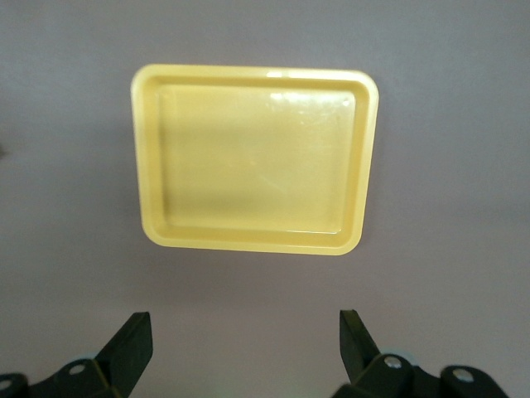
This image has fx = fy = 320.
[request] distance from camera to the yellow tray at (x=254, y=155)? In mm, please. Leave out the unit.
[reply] 478
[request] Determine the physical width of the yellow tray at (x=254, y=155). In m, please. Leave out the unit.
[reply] 0.330
